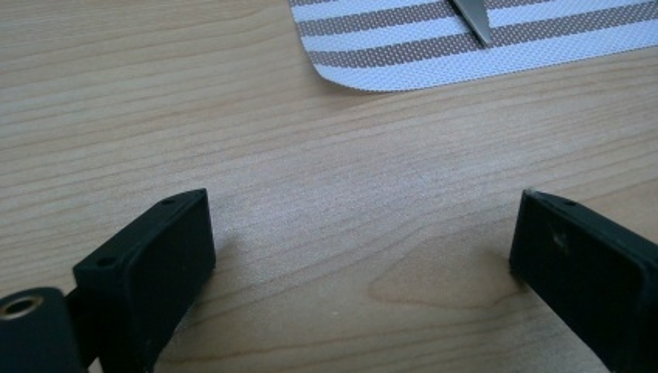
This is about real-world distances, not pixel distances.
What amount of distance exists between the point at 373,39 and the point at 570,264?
0.110 metres

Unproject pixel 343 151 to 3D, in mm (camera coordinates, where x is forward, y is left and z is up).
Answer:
(117, -5, 12)

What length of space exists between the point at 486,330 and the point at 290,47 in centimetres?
12.3

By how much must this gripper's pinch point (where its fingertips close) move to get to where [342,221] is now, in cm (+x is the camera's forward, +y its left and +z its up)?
(-0.8, 0.6, -0.3)

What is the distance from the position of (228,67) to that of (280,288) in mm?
90

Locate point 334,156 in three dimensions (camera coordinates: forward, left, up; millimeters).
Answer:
(116, -2, 11)

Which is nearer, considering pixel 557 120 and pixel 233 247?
pixel 233 247

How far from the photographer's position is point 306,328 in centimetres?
9.1

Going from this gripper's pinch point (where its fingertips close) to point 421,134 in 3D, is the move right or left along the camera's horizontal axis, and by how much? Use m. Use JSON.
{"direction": "right", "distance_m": 0.023}

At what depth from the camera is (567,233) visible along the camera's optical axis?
7.0cm

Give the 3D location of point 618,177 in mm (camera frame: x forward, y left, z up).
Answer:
(113, -98, 3)

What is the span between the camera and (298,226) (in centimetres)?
10.5

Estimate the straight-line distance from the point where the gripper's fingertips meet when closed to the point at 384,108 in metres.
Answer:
0.040

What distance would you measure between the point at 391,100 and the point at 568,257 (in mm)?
79

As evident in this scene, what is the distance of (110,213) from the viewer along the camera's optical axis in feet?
0.349

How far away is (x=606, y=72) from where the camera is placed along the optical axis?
0.134 m

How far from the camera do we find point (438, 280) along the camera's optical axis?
0.097m

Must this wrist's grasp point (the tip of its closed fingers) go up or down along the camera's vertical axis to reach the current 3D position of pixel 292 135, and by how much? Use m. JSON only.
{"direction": "up", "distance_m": 0.026}

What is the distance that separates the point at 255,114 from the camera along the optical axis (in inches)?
4.88

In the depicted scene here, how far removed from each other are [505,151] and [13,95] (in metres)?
0.184

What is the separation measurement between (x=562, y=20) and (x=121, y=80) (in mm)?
188

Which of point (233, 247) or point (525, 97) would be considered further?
point (525, 97)

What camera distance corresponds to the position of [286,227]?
0.343 ft

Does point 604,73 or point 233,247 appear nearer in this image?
point 233,247

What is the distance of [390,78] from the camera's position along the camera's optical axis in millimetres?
130
